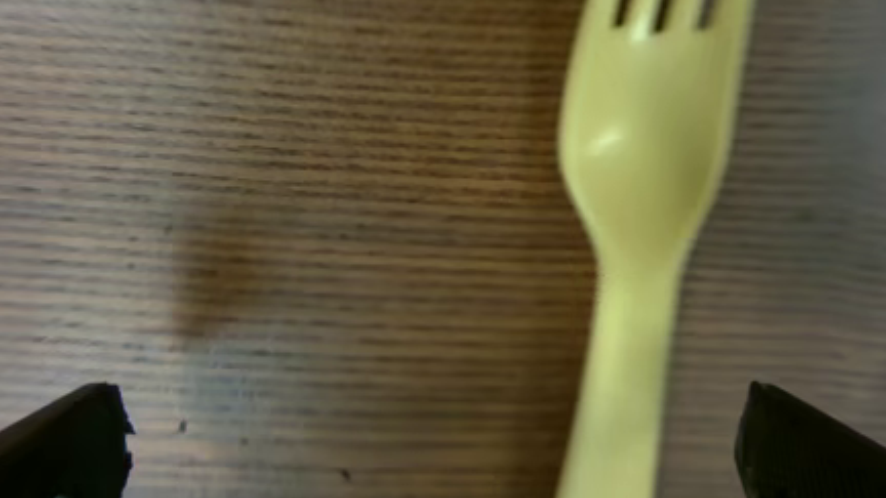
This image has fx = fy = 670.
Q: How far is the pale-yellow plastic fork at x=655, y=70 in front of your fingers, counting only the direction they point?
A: 2.6 cm
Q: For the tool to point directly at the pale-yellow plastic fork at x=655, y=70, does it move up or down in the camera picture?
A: up
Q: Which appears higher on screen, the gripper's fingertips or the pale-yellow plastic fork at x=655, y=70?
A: the pale-yellow plastic fork at x=655, y=70
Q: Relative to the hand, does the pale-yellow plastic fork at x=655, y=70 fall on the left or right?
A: right
